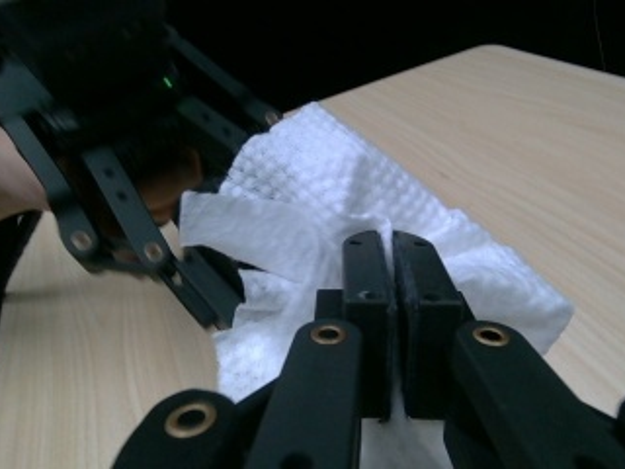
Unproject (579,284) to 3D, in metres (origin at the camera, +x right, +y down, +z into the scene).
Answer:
(0.155, 0.029, 0.236)

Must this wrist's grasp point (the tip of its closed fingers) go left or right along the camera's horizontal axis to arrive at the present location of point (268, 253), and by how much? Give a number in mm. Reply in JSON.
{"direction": "left", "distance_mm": 28}

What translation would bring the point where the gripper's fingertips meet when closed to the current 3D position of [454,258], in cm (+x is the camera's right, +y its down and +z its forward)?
(2.2, -0.2, 0.2)

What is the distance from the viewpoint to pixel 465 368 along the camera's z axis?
0.205 ft

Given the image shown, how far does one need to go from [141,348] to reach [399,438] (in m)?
0.22

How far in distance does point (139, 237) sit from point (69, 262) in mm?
245

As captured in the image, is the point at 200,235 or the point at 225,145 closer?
the point at 200,235

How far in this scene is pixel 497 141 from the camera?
369 mm

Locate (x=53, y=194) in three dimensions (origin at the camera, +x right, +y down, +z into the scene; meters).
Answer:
(-0.084, -0.013, 0.143)

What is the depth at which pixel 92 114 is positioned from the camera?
150 mm

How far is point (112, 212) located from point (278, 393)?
11.7 centimetres

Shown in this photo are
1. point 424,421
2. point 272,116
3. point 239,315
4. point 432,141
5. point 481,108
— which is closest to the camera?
point 424,421

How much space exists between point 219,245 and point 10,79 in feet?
0.33

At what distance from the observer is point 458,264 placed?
4.25 inches

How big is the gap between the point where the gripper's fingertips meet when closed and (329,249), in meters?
0.01

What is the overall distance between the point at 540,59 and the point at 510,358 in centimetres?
54.8

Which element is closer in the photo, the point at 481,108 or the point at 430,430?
the point at 430,430

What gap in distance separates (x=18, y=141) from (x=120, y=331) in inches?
6.44

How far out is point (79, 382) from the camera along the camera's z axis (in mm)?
253

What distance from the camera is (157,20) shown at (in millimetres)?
143

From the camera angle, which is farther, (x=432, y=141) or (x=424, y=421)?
(x=432, y=141)

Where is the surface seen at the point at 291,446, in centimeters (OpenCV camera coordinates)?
(-0.2, 2.4, 4.9)

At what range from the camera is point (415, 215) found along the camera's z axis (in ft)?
0.41

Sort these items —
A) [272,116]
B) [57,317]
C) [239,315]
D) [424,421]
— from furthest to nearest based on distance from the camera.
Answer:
[57,317] → [272,116] → [239,315] → [424,421]

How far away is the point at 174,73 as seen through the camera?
0.533 feet

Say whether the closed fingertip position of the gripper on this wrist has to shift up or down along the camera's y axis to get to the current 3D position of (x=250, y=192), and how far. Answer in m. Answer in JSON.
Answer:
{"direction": "up", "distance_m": 0.021}

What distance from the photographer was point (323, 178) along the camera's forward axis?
0.12 m
